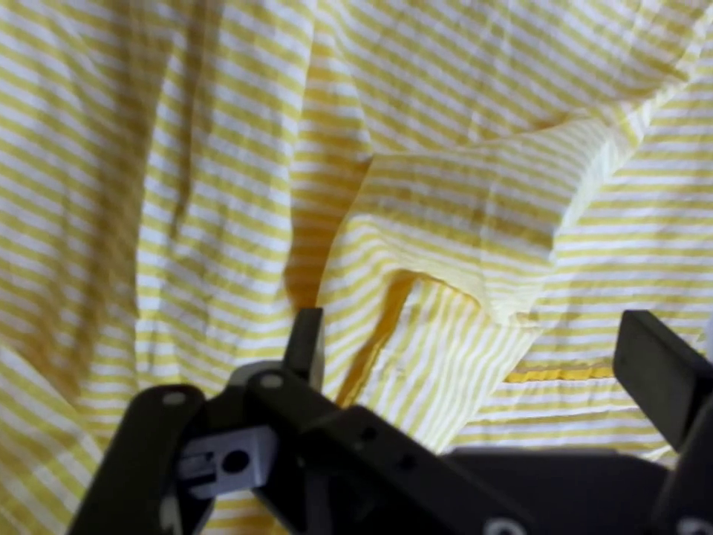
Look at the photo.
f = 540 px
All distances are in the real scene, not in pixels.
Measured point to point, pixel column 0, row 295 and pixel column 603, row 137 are 24.3cm apart.
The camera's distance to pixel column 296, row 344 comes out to 13.3cm.
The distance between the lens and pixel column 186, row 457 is 9.6cm.
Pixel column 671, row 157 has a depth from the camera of 26.5cm.
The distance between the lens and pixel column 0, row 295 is 21.5cm.
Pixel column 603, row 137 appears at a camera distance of 21.2cm.
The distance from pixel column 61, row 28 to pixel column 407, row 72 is 13.5cm.
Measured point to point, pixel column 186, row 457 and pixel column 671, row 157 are 26.5cm apart.
